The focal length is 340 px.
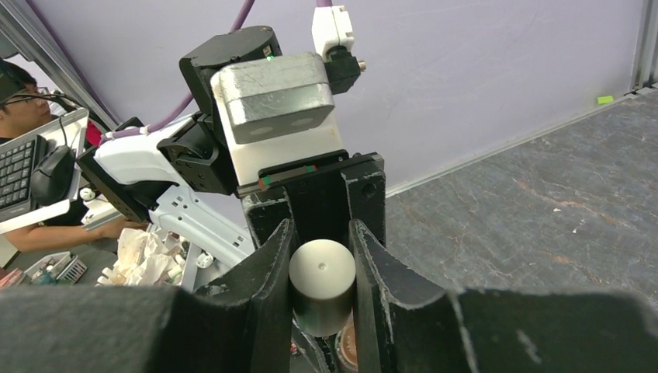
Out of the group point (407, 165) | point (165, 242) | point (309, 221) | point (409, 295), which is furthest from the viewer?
point (165, 242)

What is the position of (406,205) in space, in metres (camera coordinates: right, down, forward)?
(0.160, 0.036, 0.680)

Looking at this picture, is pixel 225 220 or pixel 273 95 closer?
pixel 273 95

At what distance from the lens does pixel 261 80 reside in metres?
0.127

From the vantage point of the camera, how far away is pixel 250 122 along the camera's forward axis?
0.417ft

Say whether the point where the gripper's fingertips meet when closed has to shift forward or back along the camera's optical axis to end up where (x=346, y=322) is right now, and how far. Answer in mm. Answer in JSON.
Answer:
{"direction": "back", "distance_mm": 29}

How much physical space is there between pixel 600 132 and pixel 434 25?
36.6 centimetres

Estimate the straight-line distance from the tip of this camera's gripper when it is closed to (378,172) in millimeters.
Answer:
40

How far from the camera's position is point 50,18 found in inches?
21.13

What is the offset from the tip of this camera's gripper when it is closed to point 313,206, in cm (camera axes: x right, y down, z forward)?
(-0.6, -0.7, 2.8)

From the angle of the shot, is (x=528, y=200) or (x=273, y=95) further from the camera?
(x=528, y=200)

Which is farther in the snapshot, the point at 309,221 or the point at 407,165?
the point at 407,165

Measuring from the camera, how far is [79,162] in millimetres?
414

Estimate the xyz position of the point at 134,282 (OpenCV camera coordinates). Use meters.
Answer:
(-0.432, 0.212, 0.747)

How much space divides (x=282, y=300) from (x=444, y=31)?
0.647 metres

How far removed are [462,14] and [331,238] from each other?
0.575m

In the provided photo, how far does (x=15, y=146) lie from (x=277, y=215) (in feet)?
2.364

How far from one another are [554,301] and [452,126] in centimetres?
75.4

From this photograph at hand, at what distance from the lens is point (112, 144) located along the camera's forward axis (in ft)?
1.305

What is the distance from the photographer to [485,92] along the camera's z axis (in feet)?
2.261

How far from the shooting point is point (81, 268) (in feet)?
8.739

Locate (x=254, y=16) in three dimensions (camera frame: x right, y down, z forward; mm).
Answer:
(-122, -287, 561)

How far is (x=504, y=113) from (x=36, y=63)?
0.883 m

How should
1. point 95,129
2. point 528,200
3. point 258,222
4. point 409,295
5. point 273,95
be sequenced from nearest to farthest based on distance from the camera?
point 409,295 → point 273,95 → point 258,222 → point 528,200 → point 95,129

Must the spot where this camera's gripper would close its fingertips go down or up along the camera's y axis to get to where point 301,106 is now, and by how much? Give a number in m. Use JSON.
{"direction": "up", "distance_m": 0.048}

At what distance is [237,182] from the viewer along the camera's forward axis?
0.280 meters

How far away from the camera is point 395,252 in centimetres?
60.3
